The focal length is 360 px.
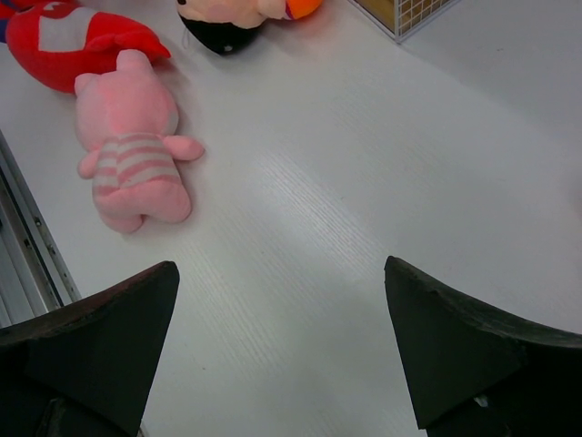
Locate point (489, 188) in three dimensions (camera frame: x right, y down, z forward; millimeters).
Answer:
(175, -29, 316)

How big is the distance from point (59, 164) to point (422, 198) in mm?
453

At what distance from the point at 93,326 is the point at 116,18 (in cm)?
47.5

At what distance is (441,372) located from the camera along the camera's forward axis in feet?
0.305

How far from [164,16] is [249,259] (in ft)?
1.261

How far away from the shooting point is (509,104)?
0.334m

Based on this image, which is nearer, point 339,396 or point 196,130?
point 339,396

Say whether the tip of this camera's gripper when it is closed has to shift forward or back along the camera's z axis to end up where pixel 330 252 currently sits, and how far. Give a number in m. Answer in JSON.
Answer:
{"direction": "forward", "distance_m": 0.188}

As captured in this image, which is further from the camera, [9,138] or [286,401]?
[9,138]

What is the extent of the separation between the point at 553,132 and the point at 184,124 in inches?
15.07

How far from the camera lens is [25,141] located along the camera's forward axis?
1.649ft

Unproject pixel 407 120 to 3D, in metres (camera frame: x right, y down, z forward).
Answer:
(0.115, -0.100, 0.357)

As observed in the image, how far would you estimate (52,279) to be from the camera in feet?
1.366

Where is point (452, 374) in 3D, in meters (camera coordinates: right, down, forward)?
(0.039, 0.037, 0.086)

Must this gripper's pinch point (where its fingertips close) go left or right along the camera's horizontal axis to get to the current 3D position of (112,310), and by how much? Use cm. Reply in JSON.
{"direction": "left", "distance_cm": 4.3}

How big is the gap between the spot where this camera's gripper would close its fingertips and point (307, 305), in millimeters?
189

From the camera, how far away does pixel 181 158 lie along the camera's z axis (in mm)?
396

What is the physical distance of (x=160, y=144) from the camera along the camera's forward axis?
1.229ft

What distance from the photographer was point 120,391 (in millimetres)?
100

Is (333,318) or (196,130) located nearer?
(333,318)

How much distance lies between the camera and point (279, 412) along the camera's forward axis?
0.306m

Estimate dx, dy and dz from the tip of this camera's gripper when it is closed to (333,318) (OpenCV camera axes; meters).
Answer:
(0.041, 0.067, 0.169)

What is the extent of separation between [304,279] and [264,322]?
0.054 meters

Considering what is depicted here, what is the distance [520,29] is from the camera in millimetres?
354

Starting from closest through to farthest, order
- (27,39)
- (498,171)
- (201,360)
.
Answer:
(498,171) < (201,360) < (27,39)

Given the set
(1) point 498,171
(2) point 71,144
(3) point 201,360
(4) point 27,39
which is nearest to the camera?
(1) point 498,171

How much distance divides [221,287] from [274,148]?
0.155 meters
